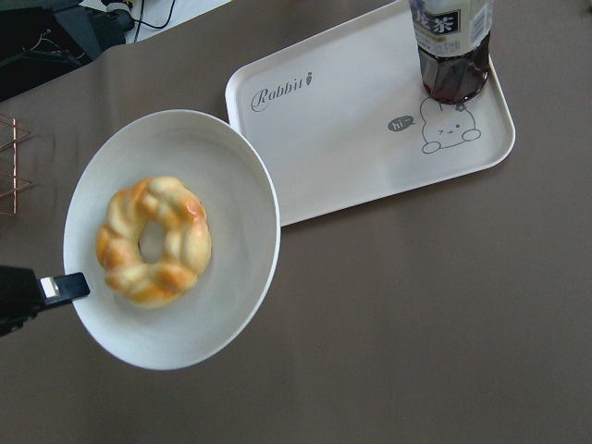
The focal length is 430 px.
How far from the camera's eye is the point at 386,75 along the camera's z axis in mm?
491

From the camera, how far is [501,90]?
0.433 metres

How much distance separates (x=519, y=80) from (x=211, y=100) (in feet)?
1.223

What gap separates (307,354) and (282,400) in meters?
0.058

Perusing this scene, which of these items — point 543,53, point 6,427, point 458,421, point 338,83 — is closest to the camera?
point 458,421

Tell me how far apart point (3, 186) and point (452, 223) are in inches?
27.71

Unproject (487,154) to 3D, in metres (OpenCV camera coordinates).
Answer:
(0.194, -0.067, 0.436)

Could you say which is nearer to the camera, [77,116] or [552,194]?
[552,194]

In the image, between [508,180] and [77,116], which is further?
[77,116]

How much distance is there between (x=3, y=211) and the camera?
69.8 centimetres

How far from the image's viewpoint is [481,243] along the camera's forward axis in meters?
0.426

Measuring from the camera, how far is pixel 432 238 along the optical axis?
17.47 inches

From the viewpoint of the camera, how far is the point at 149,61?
2.082ft

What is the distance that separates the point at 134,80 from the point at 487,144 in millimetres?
499

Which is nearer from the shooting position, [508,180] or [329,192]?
[508,180]

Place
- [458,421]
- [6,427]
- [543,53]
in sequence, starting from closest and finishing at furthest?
1. [458,421]
2. [543,53]
3. [6,427]

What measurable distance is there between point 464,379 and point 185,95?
49.3cm

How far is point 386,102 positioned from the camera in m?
0.486

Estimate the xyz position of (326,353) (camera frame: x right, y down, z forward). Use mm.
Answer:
(31, 145, 464)

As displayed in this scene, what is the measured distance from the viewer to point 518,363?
15.62 inches

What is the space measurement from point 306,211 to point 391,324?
0.157m

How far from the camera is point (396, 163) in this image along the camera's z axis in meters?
0.470

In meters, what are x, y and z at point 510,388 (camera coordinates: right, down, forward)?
(0.197, 0.156, 0.396)
